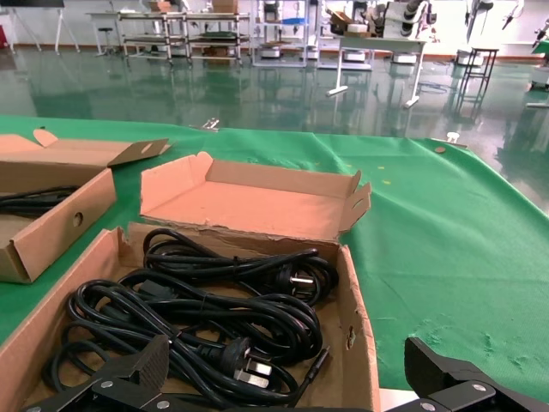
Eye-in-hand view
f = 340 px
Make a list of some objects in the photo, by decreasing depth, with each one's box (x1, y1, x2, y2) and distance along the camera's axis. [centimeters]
white folding table: [87, 11, 122, 56], 478.4 cm
brown cardboard box: [203, 46, 231, 65], 475.4 cm
metal shelf cart: [118, 12, 186, 65], 468.1 cm
metal shelf cart: [250, 0, 311, 68], 458.6 cm
metal shelf cart: [183, 13, 250, 65], 443.2 cm
metal shelf cart: [315, 0, 375, 70], 442.3 cm
black metal stool: [463, 46, 499, 91], 383.9 cm
brown cardboard box: [330, 11, 353, 33], 295.1 cm
white folding table: [327, 37, 426, 108], 263.6 cm
brown cardboard box: [0, 153, 380, 412], 44.7 cm
black power cable: [0, 186, 78, 218], 43.6 cm
brown cardboard box: [0, 130, 167, 282], 33.1 cm
black power cable: [143, 228, 339, 306], 32.1 cm
black power cable: [43, 269, 327, 409], 24.0 cm

